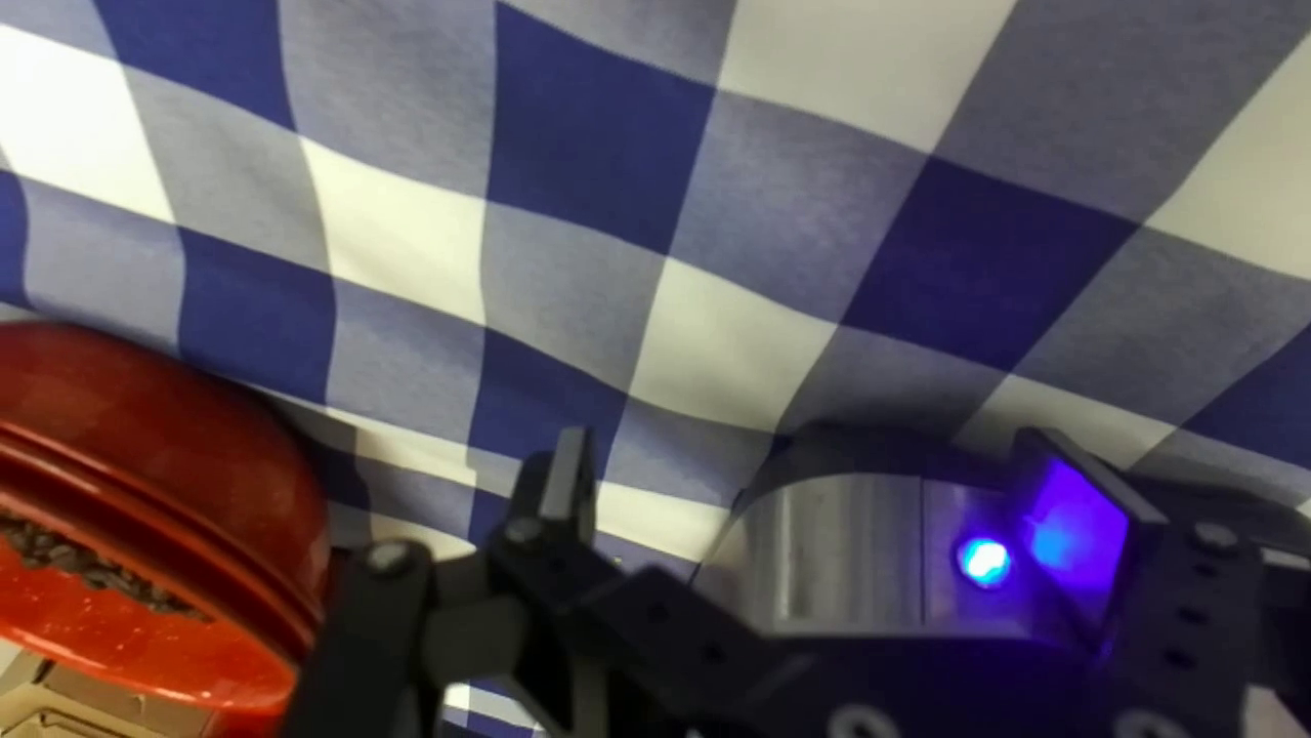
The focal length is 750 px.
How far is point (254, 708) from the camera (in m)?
0.256
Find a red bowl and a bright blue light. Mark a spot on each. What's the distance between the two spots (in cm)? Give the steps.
Red bowl: pixel (152, 464), depth ≈ 17.9 cm
Bright blue light: pixel (980, 557), depth ≈ 14.9 cm
Offset across the image ≈ 18.5 cm
Depth offset = 17.9 - 14.9 = 3.0 cm
Straight-line distance = √(offset across the image² + depth offset²) = √(18.5² + 3.0²) = 18.7 cm
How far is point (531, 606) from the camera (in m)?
0.106
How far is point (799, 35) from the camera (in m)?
0.120
